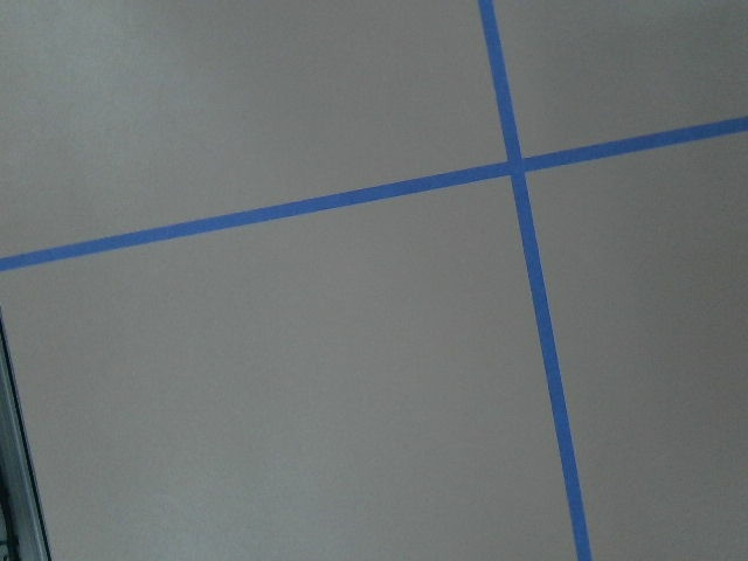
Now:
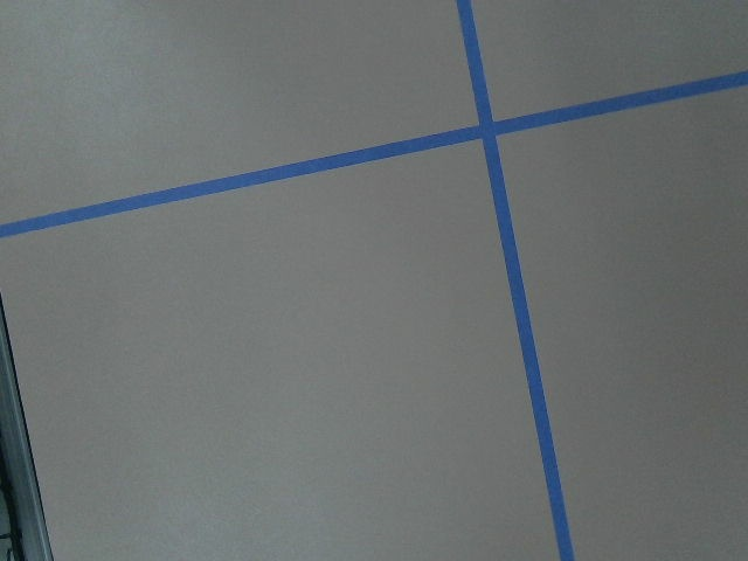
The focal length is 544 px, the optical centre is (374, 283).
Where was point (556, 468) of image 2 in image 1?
[583, 514]
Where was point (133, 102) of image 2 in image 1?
[144, 131]
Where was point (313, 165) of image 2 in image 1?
[333, 200]
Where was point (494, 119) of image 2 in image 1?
[523, 156]
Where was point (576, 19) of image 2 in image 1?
[609, 51]
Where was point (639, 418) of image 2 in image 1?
[668, 465]
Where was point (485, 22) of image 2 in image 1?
[514, 54]
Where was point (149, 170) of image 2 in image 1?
[160, 203]
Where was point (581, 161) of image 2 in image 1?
[612, 200]
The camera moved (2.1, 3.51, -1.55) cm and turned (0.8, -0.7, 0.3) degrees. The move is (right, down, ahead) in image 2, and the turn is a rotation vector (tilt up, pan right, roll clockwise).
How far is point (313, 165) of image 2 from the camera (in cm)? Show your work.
Match in image 1: (333, 200)
Lens distortion: small
Without the rotation = (333, 200) rotated by (-0.8, 0.7, -0.3) degrees = (339, 208)
Disparity in y = 208 - 165 = 43 px
Pixels from centre = 208 - 283 = -75 px
Depth = (focal length × move down - pixels from centre × move ahead) / disparity = (544 × 3.51 - (-75) × (-1.55)) / 43 = (1909.44 - 116.25) / 43 = 1793.19 / 43 = 41.7 cm
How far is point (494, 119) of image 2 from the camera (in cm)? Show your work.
Match in image 1: (523, 156)
Lens distortion: small
Without the rotation = (523, 156) rotated by (-0.8, 0.7, -0.3) degrees = (529, 163)
Disparity in y = 163 - 119 = 44 px
Pixels from centre = 163 - 283 = -120 px
Depth = (focal length × move down - pixels from centre × move ahead) / disparity = (544 × 3.51 - (-120) × (-1.55)) / 44 = (1909.44 - 186) / 44 = 1723.44 / 44 = 39.2 cm
